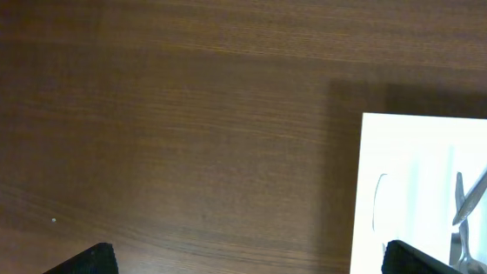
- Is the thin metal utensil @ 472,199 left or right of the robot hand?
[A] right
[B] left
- [A] right
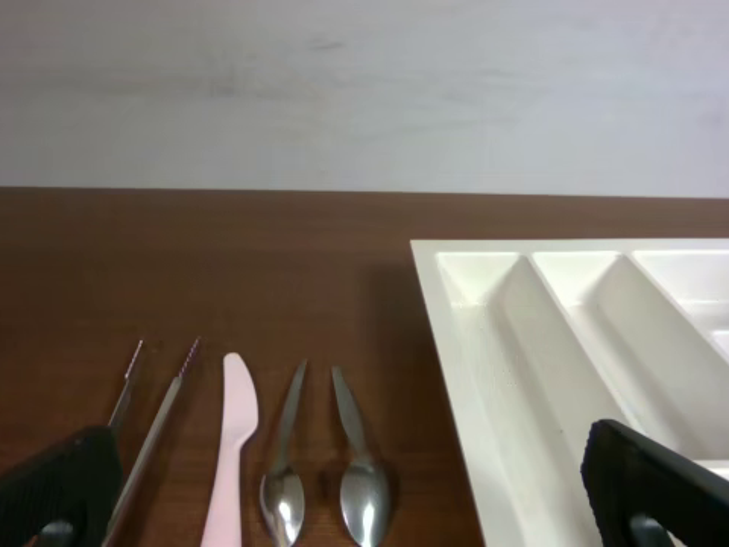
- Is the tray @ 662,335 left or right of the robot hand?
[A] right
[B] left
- [A] right
